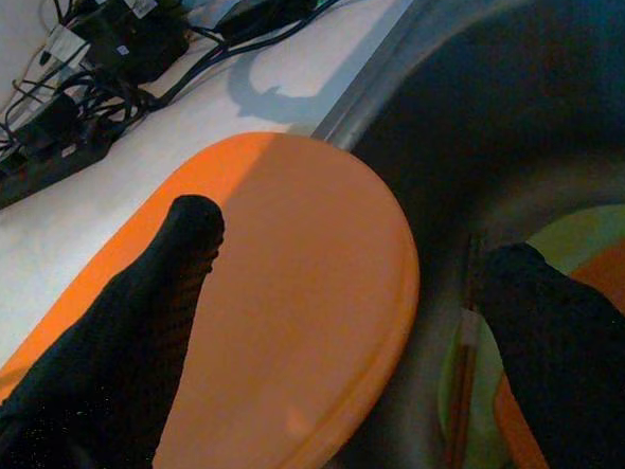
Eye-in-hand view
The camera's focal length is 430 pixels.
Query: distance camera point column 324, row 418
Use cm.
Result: approximately 12.3 centimetres
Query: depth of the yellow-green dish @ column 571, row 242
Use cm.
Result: approximately 32.0 centimetres
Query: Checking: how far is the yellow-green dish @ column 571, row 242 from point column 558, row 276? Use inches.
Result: approximately 11.0 inches
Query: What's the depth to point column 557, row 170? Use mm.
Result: approximately 338 millimetres
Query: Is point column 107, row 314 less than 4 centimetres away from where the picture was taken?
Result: no
